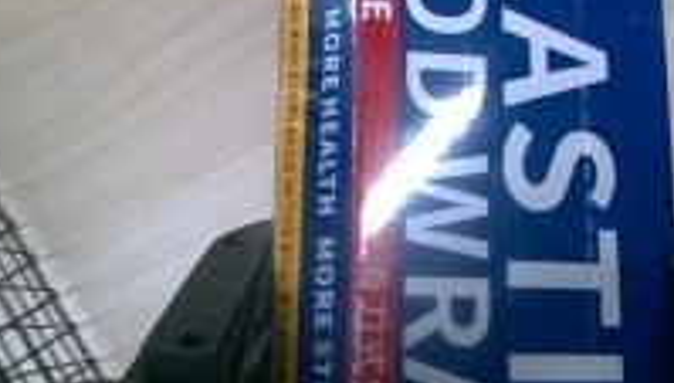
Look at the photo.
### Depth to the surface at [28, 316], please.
Its depth is about 243 millimetres.

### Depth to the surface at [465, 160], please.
Its depth is about 76 millimetres.

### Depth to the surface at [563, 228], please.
Its depth is about 74 millimetres.

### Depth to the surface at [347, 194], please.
Its depth is about 74 millimetres.

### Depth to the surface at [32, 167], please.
Its depth is about 248 millimetres.

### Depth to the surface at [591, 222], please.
Its depth is about 75 millimetres.

